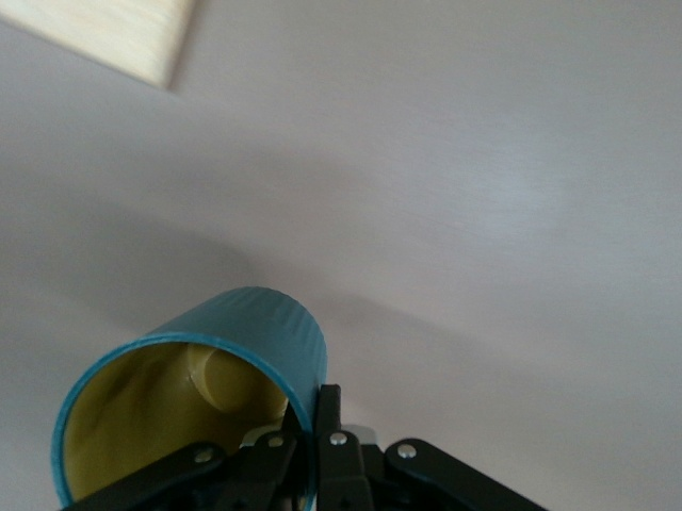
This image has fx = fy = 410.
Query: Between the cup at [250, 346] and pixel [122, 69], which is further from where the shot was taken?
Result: pixel [122, 69]
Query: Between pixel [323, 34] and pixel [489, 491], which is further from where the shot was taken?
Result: pixel [323, 34]
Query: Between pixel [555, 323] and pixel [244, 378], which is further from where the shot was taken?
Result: pixel [555, 323]
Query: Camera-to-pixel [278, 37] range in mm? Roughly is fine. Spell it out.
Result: two hundred fifty-four millimetres
